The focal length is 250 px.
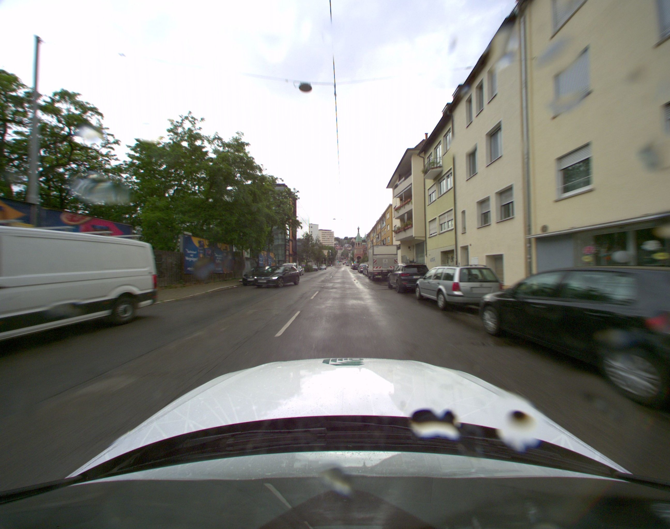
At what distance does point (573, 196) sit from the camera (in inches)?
337

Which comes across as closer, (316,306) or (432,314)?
(432,314)

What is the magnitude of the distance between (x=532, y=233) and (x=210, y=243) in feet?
66.6

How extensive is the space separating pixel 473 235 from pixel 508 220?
3128mm

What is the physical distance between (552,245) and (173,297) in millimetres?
16310

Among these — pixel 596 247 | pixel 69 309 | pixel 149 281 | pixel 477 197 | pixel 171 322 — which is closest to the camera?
pixel 69 309

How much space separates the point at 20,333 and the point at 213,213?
15.9 m

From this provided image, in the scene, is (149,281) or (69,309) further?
(149,281)

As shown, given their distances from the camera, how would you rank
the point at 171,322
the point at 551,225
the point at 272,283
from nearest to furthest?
1. the point at 171,322
2. the point at 551,225
3. the point at 272,283

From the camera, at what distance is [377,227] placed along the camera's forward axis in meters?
78.8

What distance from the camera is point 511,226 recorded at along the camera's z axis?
11.4 metres

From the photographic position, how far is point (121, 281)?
259 inches

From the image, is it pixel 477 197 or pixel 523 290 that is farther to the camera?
pixel 477 197

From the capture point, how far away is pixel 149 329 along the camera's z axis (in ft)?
19.8

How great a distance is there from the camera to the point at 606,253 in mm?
7744

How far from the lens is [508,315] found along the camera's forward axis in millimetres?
4723

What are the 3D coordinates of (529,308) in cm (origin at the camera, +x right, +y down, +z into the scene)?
(318, 75, 419)

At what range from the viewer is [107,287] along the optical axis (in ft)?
20.2

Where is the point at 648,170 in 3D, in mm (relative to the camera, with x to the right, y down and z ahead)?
(7979, -2368, 6487)

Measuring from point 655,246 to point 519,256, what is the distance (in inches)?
172

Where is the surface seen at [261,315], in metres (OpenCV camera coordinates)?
(-2.37, 1.58, 7.64)

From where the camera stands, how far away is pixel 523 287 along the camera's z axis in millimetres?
4618

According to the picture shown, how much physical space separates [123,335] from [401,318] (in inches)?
262
